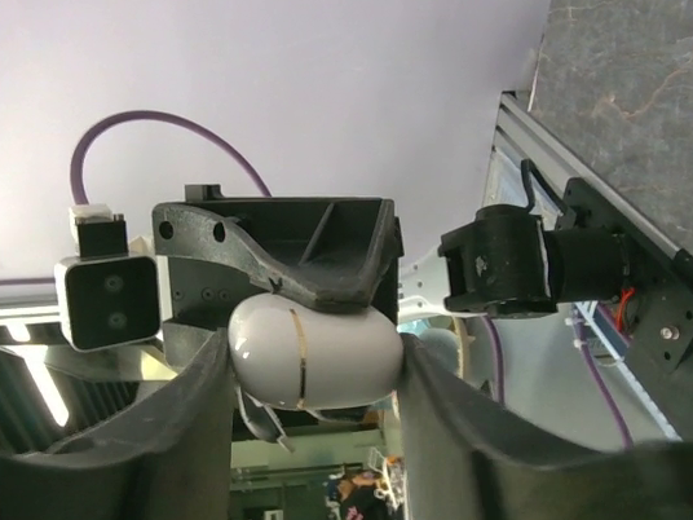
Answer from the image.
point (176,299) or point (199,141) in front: Point (176,299)
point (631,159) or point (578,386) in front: Point (631,159)
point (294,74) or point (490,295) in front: Point (490,295)
